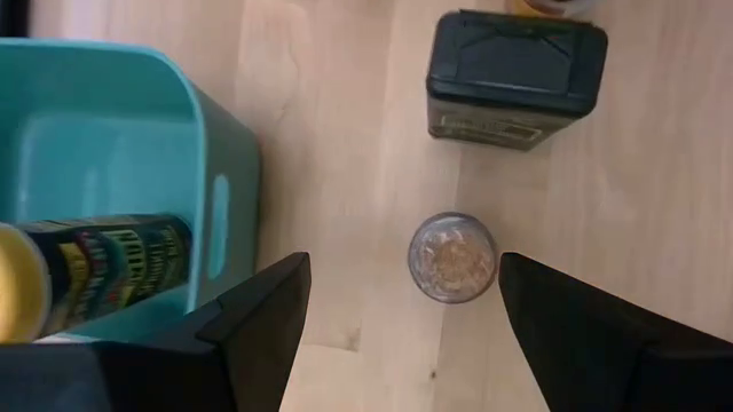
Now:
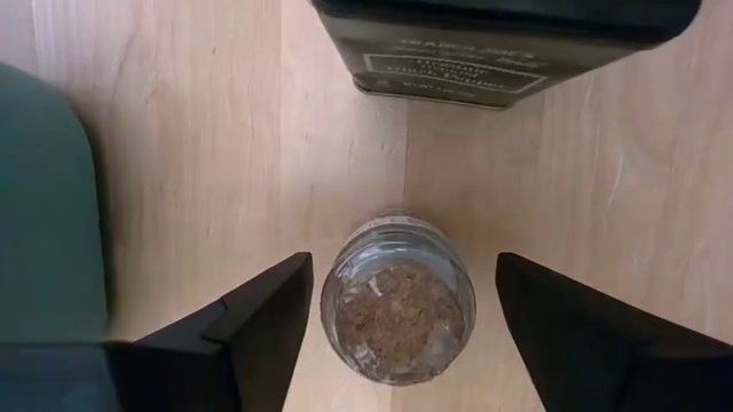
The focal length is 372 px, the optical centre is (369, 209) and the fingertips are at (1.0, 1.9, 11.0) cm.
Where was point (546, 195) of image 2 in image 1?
[553, 209]
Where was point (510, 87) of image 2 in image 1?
[523, 137]
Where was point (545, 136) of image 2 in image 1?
[552, 169]
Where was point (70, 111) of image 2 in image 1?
[255, 139]
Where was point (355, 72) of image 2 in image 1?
[432, 125]
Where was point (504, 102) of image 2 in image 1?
[523, 146]
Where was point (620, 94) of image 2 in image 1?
[603, 140]
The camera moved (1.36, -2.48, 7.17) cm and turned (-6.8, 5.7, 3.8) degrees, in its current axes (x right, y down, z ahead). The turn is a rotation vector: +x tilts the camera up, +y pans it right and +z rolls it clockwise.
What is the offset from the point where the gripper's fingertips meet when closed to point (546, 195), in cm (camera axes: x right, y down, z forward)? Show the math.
In image 1: (553, 209)
Lens distortion: small
Corrected for the turn = (553, 209) rotated by (6.8, -5.7, -3.8) degrees = (509, 155)
Shift in y = 155 − 195 = -40 px
Pixels from centre = 155 − 209 = -54 px
Depth = (focal length × move down − pixels from centre × move ahead) / shift = (372 × (-2.48) − (-54) × 7.17) / (-40) = (-922.56 − (-387.18)) / (-40) = -535.38 / (-40) = 13.4 cm
Right of the camera = (x − centre x) × depth / focal length = (546 − 369) × 13.4 / 372 = 6.4 cm
Down from the camera = (y − centre y) × depth / focal length = (195 − 209) × 13.4 / 372 = -0.5 cm
From the fingertips = (right, down, depth) − fingertips = (6.4, -0.5, 13.4) − (1.0, 1.9, 11.0) = (5.4, -2.4, 2.4) cm
If I closed now, would that point be between the fingertips? no
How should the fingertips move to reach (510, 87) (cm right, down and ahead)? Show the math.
In image 1: (523, 137)
Lens distortion: small
Corrected for the turn = (523, 137) rotated by (6.8, -5.7, -3.8) degrees = (479, 84)
Shift in x = 479 − 510 = -31 px
Pixels from centre = 479 − 369 = 110 px
Depth = (focal length × move right − pixels from centre × move ahead) / shift = (372 × 1.36 − 110 × 7.17) / (-31) = (505.92 − 788.7) / (-31) = -282.78 / (-31) = 9.1 cm
Right of the camera = (x − centre x) × depth / focal length = (510 − 369) × 9.1 / 372 = 3.4 cm
Down from the camera = (y − centre y) × depth / focal length = (87 − 209) × 9.1 / 372 = -3.0 cm
From the fingertips = (right, down, depth) − fingertips = (3.4, -3.0, 9.1) − (1.0, 1.9, 11.0) = (2.4, -4.9, -1.9) cm
If I closed now, would that point be between the fingertips? no
